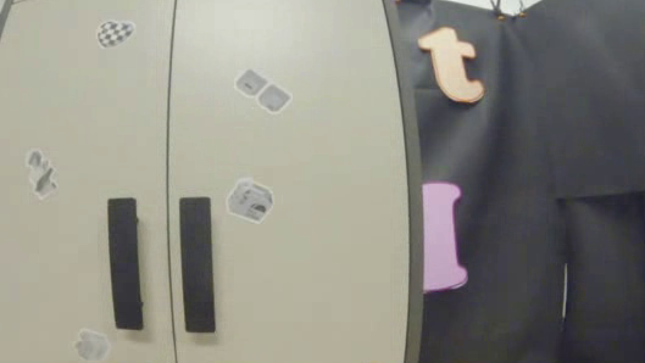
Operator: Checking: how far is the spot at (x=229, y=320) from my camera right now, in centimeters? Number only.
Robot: 37.8
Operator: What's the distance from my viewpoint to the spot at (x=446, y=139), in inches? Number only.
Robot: 40.5
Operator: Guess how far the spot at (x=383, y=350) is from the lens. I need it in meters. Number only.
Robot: 0.401
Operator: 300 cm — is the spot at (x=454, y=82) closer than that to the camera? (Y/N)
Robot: Y
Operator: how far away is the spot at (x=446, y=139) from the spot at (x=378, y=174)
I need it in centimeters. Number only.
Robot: 67.5
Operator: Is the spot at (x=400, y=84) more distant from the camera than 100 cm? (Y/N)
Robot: N
